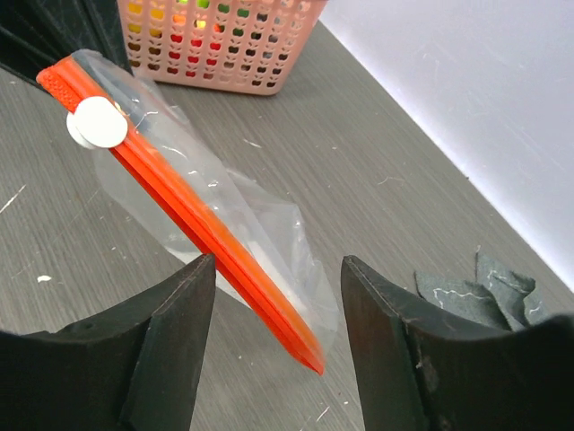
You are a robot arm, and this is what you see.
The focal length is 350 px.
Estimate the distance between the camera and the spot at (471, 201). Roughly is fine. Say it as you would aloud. Fifty-five centimetres
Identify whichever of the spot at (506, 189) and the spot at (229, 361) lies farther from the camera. The spot at (506, 189)
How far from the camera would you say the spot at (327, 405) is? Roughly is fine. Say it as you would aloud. Thirty-one centimetres
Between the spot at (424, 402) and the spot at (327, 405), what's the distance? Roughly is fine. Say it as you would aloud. Twenty-seven centimetres
